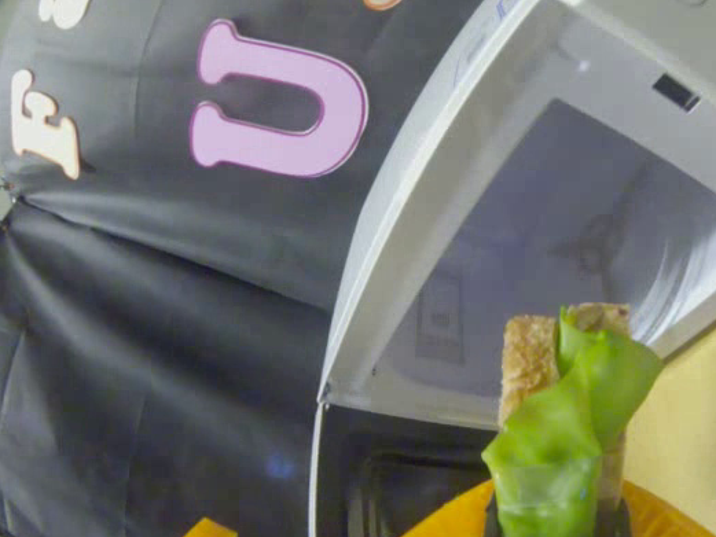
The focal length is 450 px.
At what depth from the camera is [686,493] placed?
0.706ft

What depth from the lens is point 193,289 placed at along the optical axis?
0.988 m

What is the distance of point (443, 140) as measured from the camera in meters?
0.178

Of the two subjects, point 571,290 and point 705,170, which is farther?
point 571,290

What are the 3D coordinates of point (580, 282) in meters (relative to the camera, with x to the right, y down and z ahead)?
(0.206, 0.013, 0.373)

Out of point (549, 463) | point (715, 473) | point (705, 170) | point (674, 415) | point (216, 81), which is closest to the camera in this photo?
point (549, 463)

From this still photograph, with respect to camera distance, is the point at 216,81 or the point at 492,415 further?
the point at 216,81

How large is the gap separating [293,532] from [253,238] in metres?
0.797

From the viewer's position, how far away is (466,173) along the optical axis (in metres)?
0.188

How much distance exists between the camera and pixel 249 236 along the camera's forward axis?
2.896 ft

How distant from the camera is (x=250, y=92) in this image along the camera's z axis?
2.053 feet

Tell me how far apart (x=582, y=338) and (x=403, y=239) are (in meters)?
0.128

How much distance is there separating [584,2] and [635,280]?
275mm

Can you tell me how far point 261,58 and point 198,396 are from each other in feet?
2.324

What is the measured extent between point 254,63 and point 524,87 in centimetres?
55.3

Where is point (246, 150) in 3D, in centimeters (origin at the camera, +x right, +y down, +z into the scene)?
(-20.6, -22.1, 71.8)

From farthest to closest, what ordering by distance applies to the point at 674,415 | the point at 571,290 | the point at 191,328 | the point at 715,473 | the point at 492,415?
the point at 191,328
the point at 571,290
the point at 492,415
the point at 674,415
the point at 715,473

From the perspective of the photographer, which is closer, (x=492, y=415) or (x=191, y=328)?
(x=492, y=415)

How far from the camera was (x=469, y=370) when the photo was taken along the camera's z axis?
370 mm

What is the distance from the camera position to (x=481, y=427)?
0.341 meters

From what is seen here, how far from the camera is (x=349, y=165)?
2.335 ft

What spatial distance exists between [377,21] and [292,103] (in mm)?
190

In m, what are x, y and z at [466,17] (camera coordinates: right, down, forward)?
(0.098, -0.370, 0.477)
